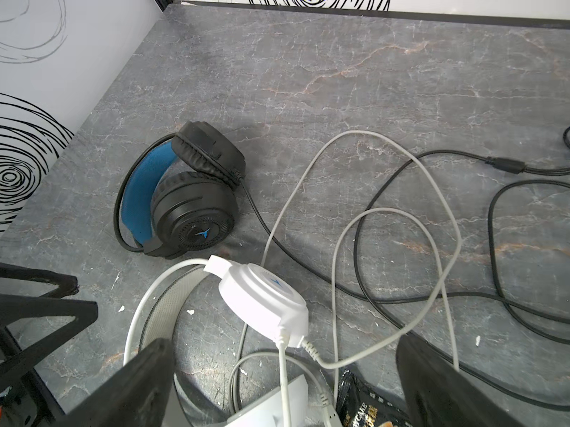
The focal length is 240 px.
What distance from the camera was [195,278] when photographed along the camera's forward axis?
1.044ft

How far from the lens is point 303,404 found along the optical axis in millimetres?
228

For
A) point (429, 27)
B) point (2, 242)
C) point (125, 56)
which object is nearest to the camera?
point (429, 27)

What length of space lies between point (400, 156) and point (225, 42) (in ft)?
1.358

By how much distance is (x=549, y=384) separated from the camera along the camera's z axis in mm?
206

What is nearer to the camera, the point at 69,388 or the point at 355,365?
the point at 355,365

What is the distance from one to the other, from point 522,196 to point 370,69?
9.89 inches

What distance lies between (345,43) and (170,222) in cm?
37.9

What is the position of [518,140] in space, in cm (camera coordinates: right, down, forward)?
(26.9, -7.9, 27.6)

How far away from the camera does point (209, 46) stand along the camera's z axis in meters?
0.496

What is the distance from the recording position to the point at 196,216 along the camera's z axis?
0.879ft

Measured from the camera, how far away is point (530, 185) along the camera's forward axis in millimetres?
258

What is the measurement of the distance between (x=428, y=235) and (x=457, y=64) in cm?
23.6

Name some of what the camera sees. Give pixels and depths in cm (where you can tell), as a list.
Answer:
- white cable [374,210]
- white ear cup [265,300]: 20.9 cm
- black cable [504,296]

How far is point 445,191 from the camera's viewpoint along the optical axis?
27.9cm

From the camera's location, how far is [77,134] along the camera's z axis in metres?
0.523

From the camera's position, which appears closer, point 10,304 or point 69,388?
point 10,304

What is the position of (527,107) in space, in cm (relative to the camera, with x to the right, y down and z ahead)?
(29.0, -11.9, 28.5)
